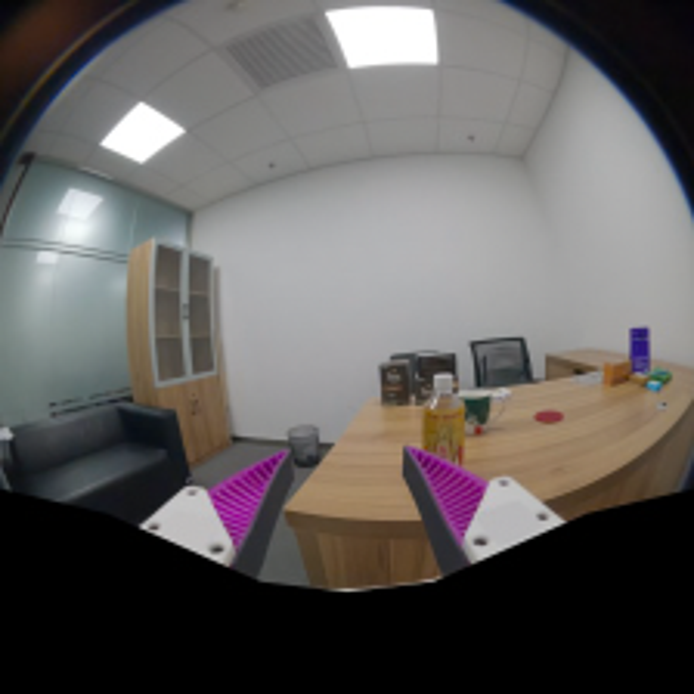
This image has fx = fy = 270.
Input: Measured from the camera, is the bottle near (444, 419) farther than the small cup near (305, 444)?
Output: No.
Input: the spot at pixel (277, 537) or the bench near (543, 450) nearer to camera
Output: The bench near (543, 450).
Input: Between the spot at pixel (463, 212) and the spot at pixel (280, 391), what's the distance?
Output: Approximately 2.26 m.
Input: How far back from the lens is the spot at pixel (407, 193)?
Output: Approximately 2.04 m.
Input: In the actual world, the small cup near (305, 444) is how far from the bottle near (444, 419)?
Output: Approximately 1.77 m.
